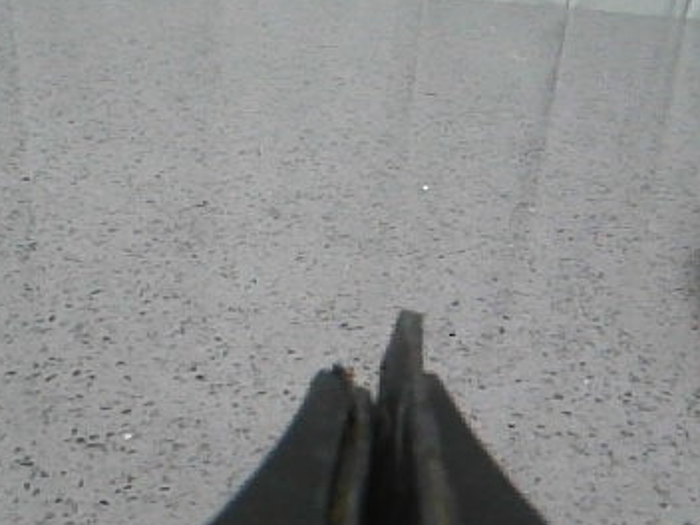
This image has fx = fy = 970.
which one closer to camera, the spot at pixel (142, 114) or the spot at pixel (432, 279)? spot at pixel (432, 279)
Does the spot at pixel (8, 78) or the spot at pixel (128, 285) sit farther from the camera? spot at pixel (8, 78)
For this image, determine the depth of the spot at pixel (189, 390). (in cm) 26.7
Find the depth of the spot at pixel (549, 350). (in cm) 29.6
